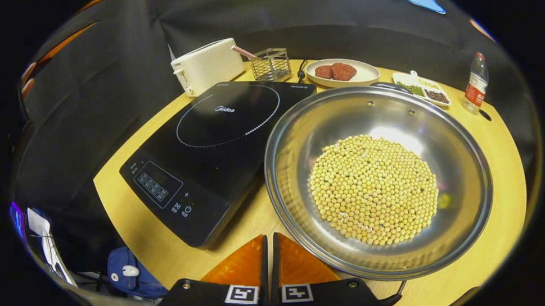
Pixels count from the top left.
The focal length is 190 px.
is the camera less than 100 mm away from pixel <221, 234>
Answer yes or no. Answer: no
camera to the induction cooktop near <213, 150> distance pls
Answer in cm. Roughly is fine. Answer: approximately 23 cm
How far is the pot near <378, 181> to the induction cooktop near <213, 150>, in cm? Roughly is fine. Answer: approximately 22 cm
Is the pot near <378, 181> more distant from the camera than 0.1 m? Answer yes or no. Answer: yes
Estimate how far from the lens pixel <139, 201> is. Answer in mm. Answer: approximately 237 mm
